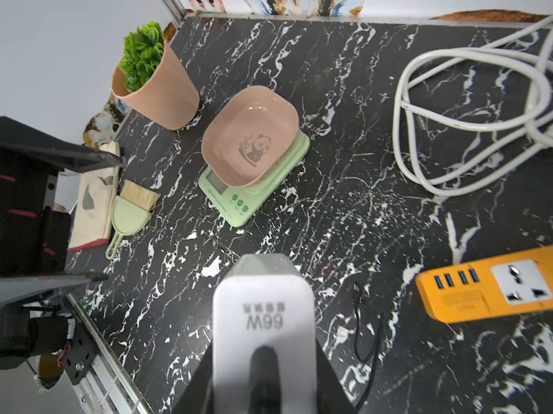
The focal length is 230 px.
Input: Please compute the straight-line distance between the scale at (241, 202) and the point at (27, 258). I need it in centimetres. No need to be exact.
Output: 25 centimeters
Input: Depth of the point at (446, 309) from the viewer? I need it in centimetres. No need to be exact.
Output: 24 centimeters
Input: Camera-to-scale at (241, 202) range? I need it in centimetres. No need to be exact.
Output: 38 centimeters
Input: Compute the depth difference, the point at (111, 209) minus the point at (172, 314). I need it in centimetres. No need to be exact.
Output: 13 centimeters
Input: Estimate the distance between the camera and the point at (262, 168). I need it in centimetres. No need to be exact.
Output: 36 centimeters
